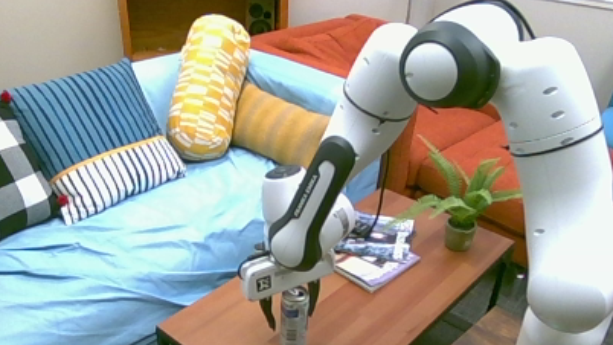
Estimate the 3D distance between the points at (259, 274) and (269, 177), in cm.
19.2
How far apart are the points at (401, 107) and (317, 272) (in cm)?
44.8
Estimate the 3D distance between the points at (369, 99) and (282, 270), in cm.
42.8
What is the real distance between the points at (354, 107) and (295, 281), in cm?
42.8
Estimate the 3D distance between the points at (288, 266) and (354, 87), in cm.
30.9
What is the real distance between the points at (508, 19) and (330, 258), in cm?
57.4
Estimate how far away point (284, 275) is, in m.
1.184
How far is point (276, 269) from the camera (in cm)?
116.8
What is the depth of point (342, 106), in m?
0.896
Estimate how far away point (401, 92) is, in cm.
83.5
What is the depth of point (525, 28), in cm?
79.2
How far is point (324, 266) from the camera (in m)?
1.218
